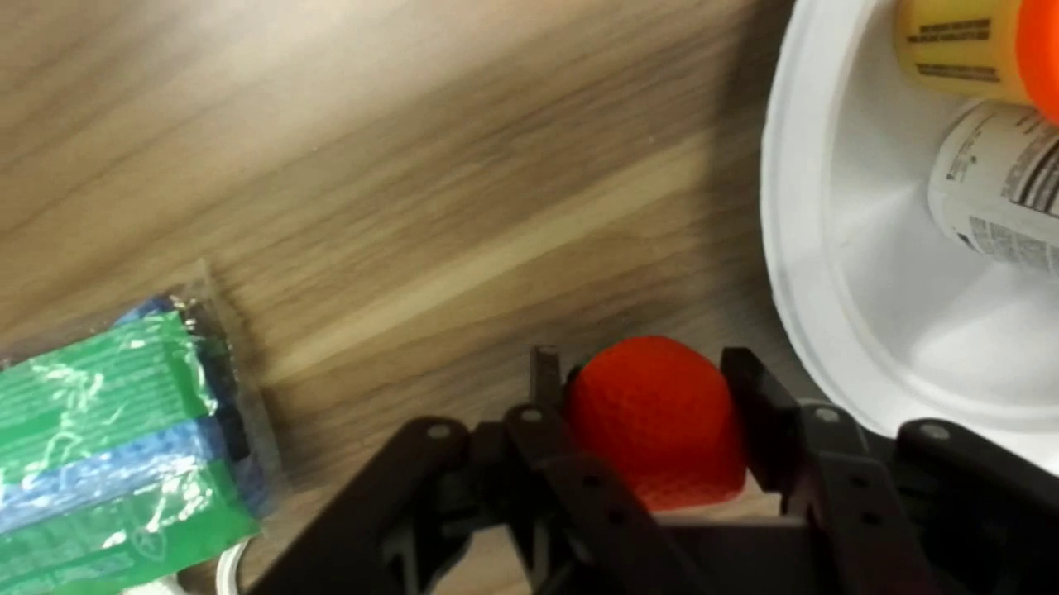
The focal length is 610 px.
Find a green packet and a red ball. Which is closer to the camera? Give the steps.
Green packet: at (101, 550), depth ~ 16.5 cm
Red ball: at (652, 418), depth ~ 13.8 cm
Depths: 13.8 < 16.5
Closer: red ball
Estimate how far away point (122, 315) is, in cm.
17.9
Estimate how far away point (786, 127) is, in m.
0.15
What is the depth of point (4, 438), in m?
0.16
